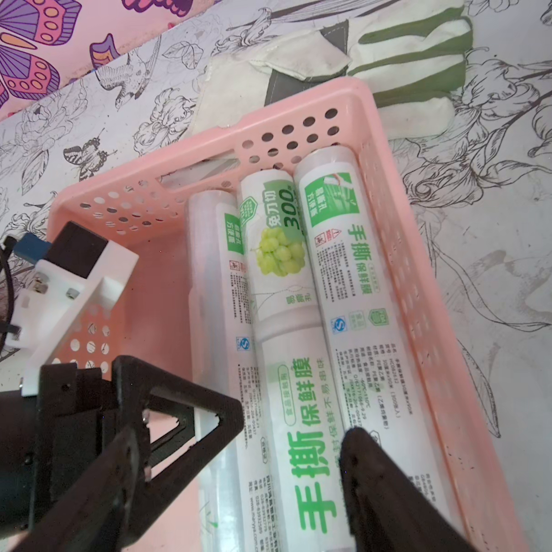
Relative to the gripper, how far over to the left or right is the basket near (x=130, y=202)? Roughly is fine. Close to 4 inches to the left.
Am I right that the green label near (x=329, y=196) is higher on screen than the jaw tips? Yes.
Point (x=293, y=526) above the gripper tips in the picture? No.
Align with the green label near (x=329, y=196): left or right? That's right.
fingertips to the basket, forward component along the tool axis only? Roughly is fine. The basket is 8 inches ahead.
